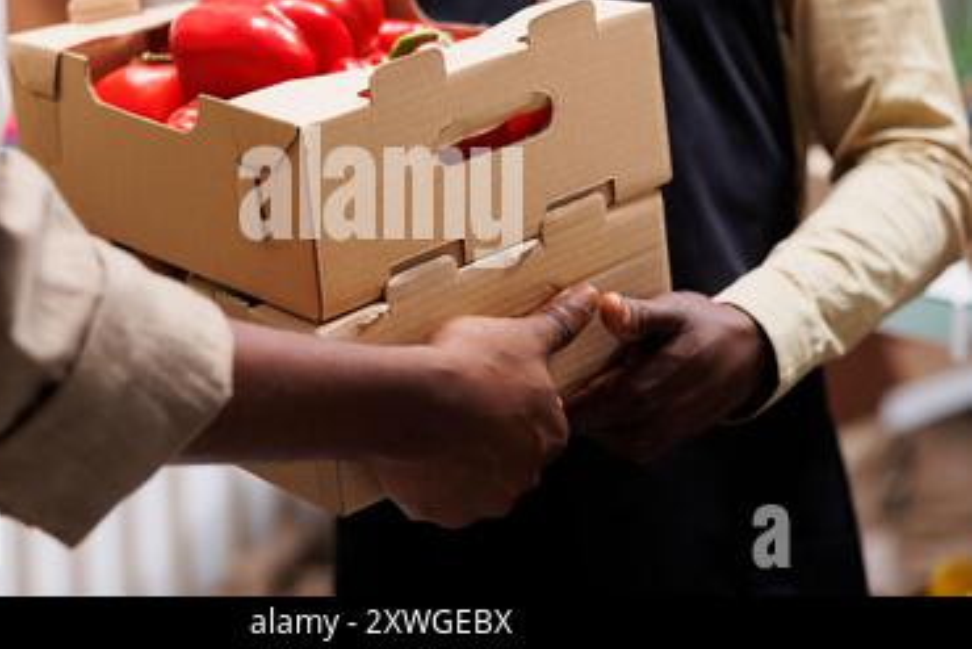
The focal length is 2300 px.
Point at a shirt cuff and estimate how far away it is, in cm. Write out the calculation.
Pixel: (109, 408)
Edge pixels: (9, 513), (206, 300)
Apparent size = √((206 - 9)² + (513 - 300)²) = 290 px
Real size ≈ 15.9 cm
Distance = focal length × real size / apparent size = 2300 × 15.9 / 290 = 126.1 cm
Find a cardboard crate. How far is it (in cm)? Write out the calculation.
Pixel: (342, 116)
Edge pixels: (43, 164), (663, 116)
Apparent size = √((663 - 43)² + (164 - 116)²) = 622 px
Real size ≈ 40.9 cm
Distance = focal length × real size / apparent size = 2300 × 40.9 / 622 = 151.2 cm
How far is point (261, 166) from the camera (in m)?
1.435
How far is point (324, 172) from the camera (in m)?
1.417
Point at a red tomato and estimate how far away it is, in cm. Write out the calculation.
Pixel: (143, 88)
Edge pixels: (95, 88), (182, 90)
Apparent size = √((182 - 95)² + (90 - 88)²) = 87 px
Real size ≈ 6.1 cm
Distance = focal length × real size / apparent size = 2300 × 6.1 / 87 = 161.3 cm
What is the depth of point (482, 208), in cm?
149.8
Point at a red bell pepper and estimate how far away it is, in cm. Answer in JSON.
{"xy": [295, 11], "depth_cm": 160.2}
